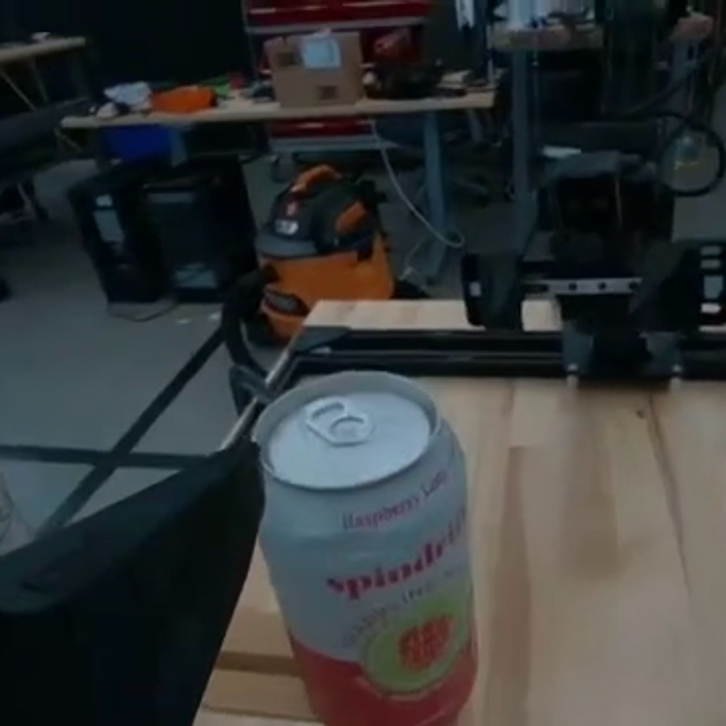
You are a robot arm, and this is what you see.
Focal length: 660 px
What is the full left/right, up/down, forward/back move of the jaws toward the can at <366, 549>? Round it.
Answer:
3 centimetres left, 5 centimetres down, 5 centimetres forward
